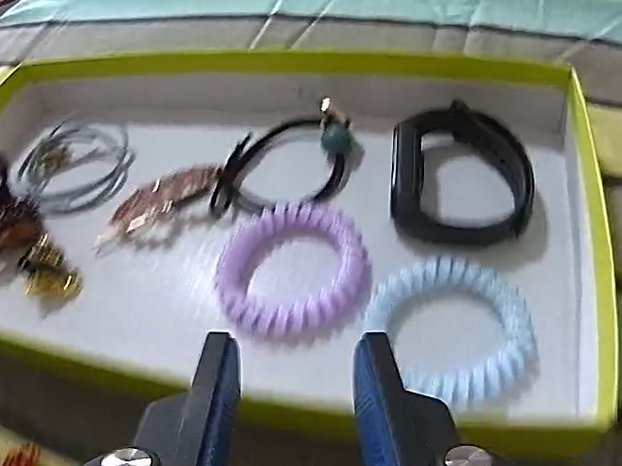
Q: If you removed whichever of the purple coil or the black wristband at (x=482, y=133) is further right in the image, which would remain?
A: the purple coil
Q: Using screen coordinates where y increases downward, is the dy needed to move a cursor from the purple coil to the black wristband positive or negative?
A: negative
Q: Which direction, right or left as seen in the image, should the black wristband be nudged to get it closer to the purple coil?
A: left
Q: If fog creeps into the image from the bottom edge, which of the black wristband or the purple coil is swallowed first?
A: the purple coil
